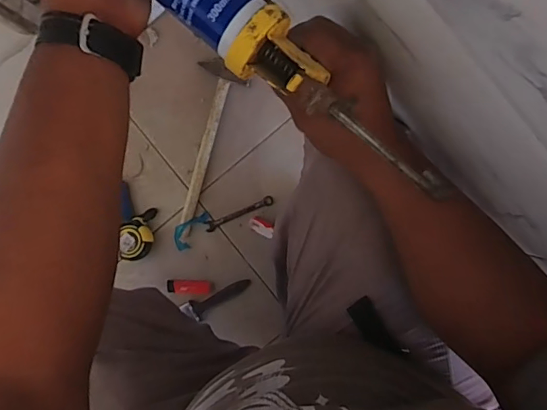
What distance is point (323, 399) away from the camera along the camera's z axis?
1.187 feet

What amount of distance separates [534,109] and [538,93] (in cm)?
1.6

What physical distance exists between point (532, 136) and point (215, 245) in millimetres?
690

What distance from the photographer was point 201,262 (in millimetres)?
897

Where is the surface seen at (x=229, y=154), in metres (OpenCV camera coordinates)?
(-0.082, -0.093, 0.885)

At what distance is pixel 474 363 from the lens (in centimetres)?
41.4

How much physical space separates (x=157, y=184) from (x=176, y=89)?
0.599 ft

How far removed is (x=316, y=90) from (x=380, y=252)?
0.191m

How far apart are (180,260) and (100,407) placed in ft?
1.395

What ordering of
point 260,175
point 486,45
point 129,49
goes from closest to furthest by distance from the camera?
point 486,45 → point 129,49 → point 260,175

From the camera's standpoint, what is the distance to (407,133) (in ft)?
1.562

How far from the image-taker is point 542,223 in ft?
1.119

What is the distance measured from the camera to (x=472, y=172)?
39.7 centimetres

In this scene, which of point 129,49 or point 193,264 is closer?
point 129,49

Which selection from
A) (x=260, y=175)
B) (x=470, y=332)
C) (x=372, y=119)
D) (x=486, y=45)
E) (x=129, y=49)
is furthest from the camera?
(x=260, y=175)

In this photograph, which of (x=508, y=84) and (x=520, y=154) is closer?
(x=508, y=84)

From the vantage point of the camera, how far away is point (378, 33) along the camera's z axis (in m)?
0.367

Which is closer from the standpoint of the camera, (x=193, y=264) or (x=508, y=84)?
(x=508, y=84)

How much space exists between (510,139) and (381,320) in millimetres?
237

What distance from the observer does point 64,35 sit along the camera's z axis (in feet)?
1.002

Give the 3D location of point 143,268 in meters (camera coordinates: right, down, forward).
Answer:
(-0.250, 0.123, 0.910)

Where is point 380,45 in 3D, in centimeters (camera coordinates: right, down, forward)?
(8.6, -12.8, 37.8)

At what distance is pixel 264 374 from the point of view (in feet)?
1.314
